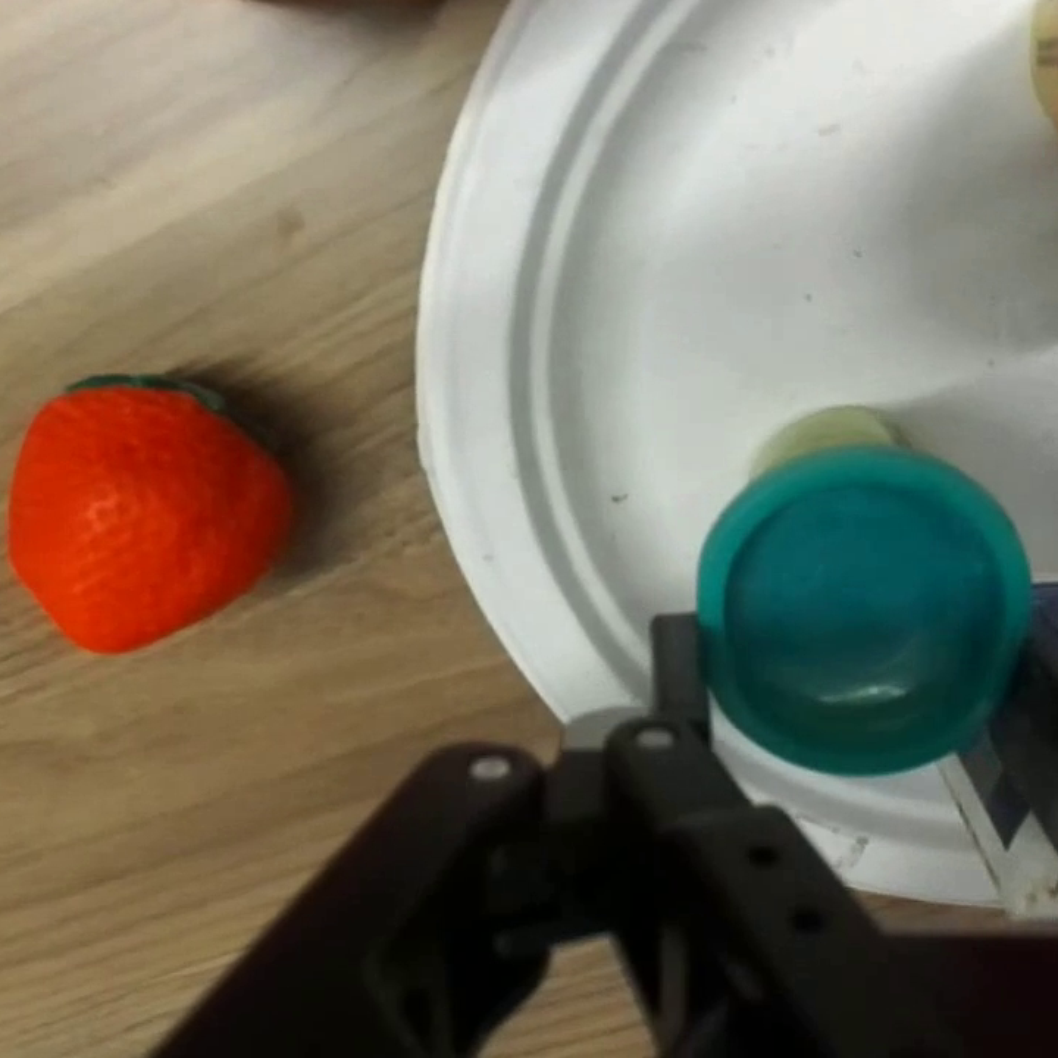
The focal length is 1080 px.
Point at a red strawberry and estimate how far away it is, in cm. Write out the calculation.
Location: (147, 507)
Edge pixels: (27, 593), (236, 423)
Size in pixels = √((236 - 27)² + (593 - 423)²) = 269 px
Physical size ≈ 4.4 cm
Distance from the camera = focal length · physical size / size in pixels = 1080 · 4.4 / 269 = 17.7 cm
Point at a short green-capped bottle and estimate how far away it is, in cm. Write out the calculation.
Location: (866, 612)
Edge pixels: (761, 746), (956, 468)
Size in pixels = √((956 - 761)² + (746 - 468)²) = 340 px
Physical size ≈ 5.0 cm
Distance from the camera = focal length · physical size / size in pixels = 1080 · 5.0 / 340 = 15.9 cm
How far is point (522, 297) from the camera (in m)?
0.182
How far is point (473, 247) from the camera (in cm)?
17.7
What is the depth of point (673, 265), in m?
0.192
